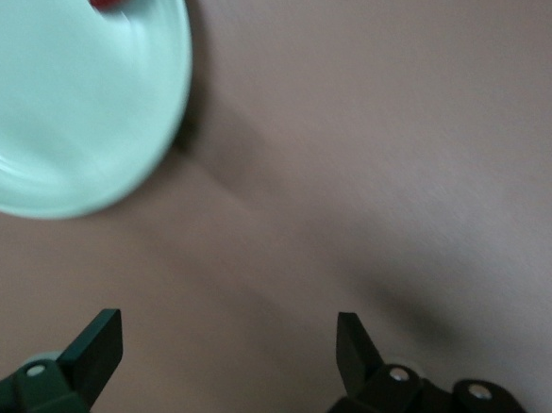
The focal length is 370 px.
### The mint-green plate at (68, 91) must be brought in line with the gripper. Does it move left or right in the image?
right

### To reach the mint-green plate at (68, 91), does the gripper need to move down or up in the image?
up

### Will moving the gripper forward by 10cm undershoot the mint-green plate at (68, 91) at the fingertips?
no

